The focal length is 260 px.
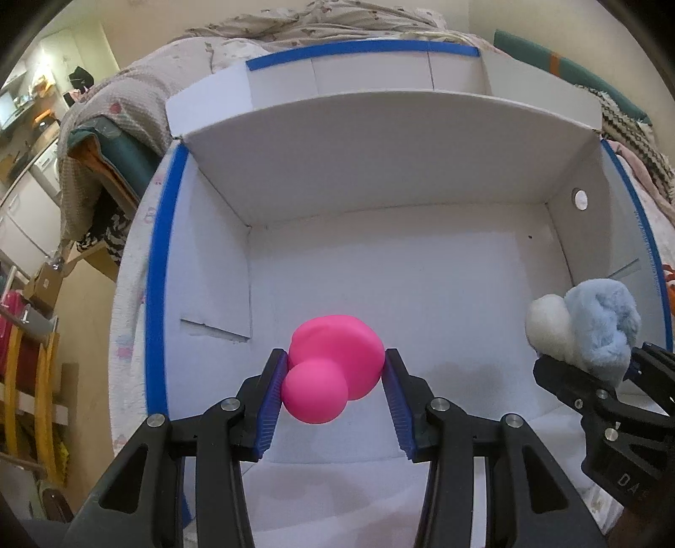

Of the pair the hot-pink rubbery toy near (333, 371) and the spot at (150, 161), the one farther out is the spot at (150, 161).
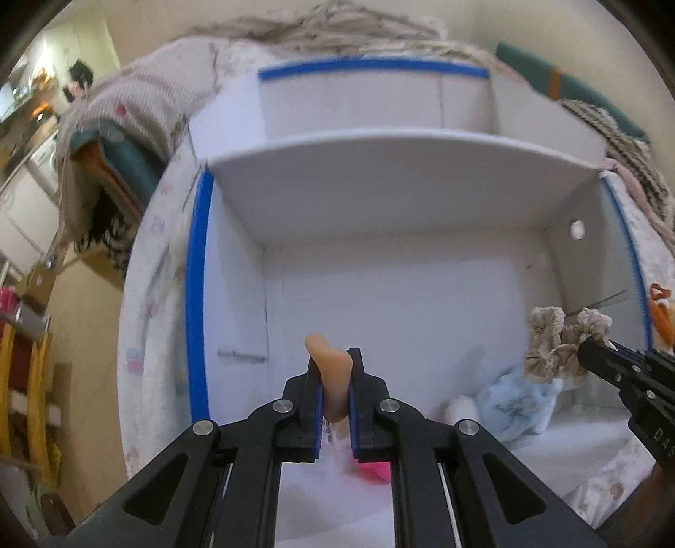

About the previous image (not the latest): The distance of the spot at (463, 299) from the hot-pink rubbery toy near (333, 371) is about 0.15 m.
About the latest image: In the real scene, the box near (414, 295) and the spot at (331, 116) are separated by 0.25 m, point to point.
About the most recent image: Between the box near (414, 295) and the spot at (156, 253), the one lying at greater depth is the spot at (156, 253).
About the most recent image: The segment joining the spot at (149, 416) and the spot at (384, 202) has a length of 0.28 m.
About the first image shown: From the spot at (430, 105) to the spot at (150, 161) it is 0.48 m.
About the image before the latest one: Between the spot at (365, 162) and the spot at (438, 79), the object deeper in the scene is the spot at (438, 79).
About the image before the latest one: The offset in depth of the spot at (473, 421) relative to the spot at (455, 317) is -0.12 m.
